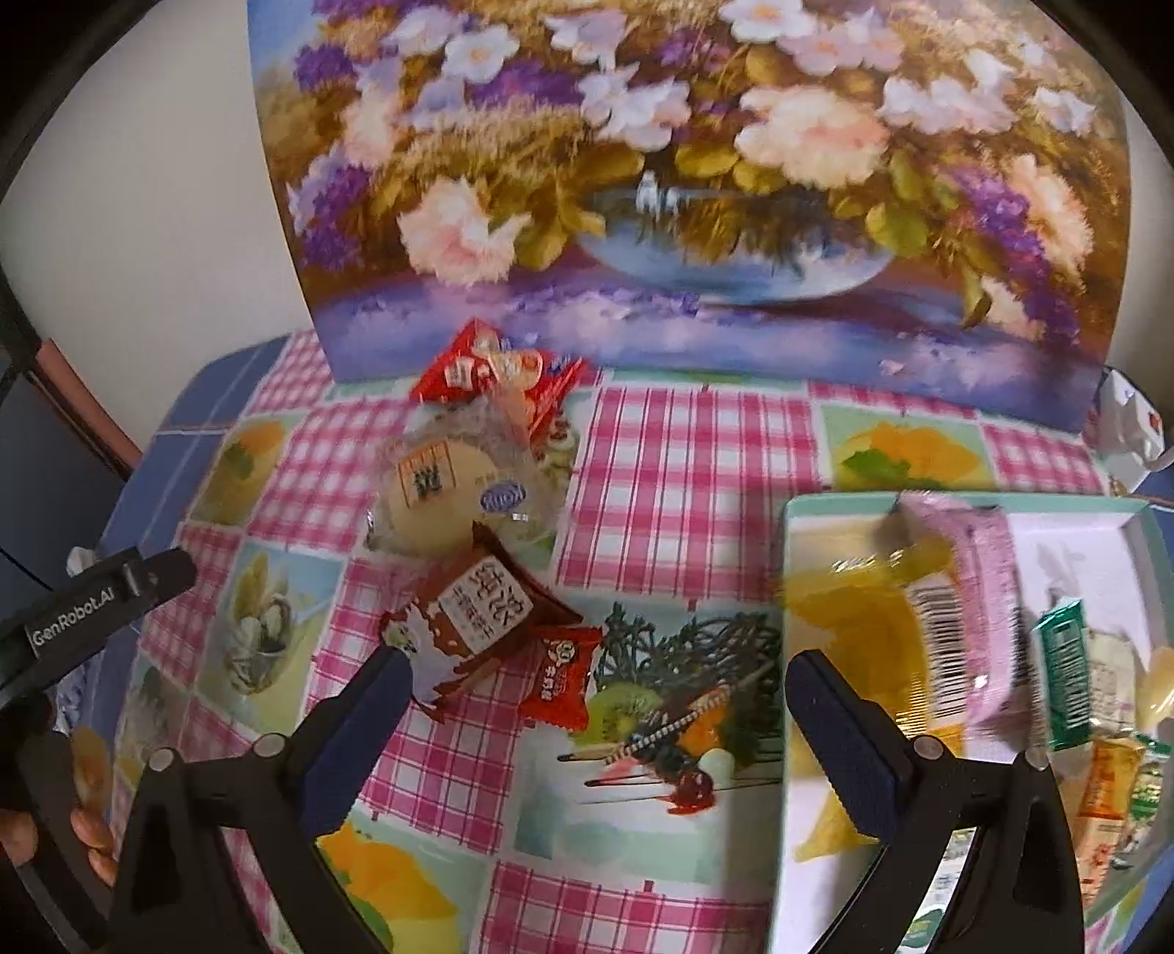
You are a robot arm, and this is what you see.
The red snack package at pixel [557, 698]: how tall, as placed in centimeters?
1.7
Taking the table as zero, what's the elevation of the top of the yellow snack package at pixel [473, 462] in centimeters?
5.1
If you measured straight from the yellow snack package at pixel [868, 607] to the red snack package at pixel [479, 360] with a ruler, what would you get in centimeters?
20.6
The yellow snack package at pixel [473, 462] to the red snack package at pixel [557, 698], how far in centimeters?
10.3
